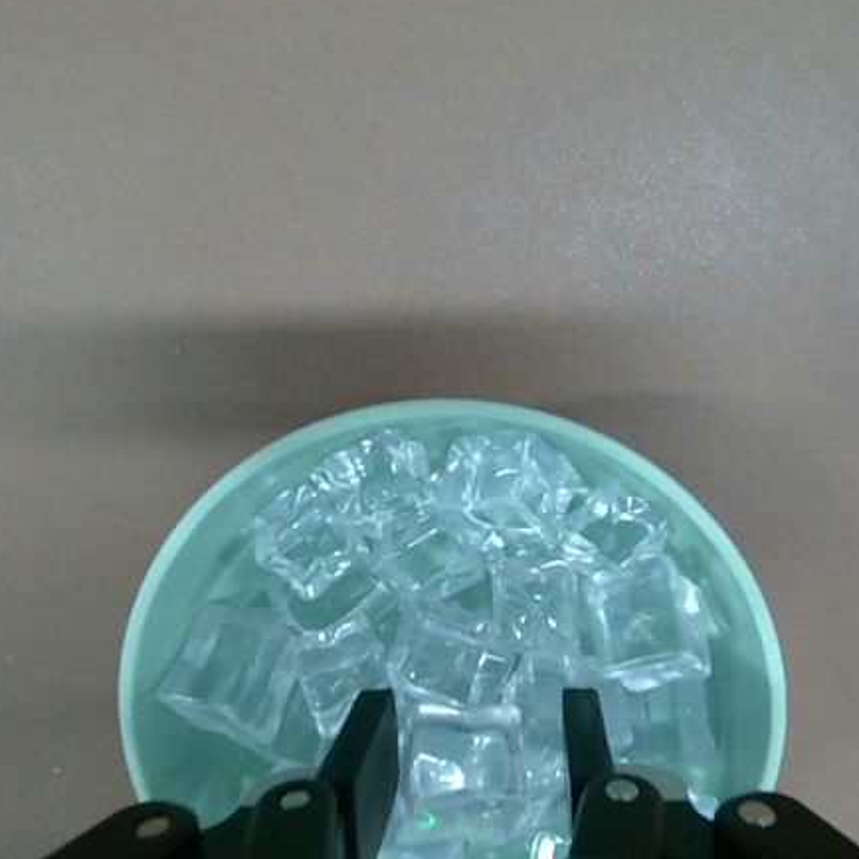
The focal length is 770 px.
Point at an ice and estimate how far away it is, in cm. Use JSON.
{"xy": [646, 616], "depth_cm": 16.9}
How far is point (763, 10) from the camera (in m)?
0.177
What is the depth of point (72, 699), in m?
0.213
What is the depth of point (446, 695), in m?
0.168
